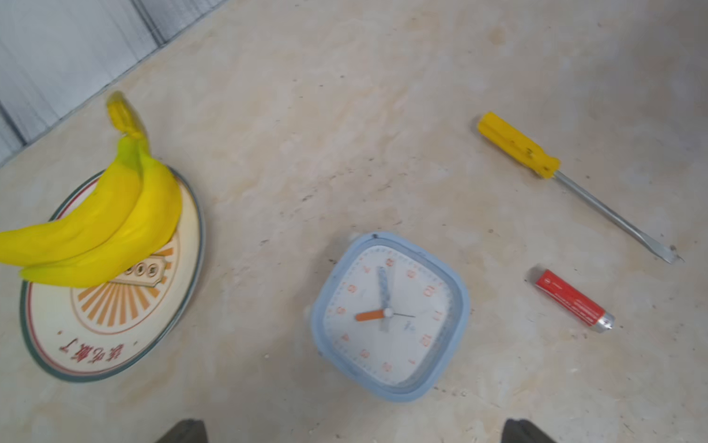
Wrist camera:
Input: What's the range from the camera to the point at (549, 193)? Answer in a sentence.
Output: Along the camera's viewing axis, the point at (549, 193) is 245 millimetres out.
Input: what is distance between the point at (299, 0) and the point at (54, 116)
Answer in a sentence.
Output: From the point at (299, 0) to the point at (54, 116) it is 346 millimetres.
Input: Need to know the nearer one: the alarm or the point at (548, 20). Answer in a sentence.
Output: Comparing the alarm with the point at (548, 20), the nearer to the camera is the alarm.
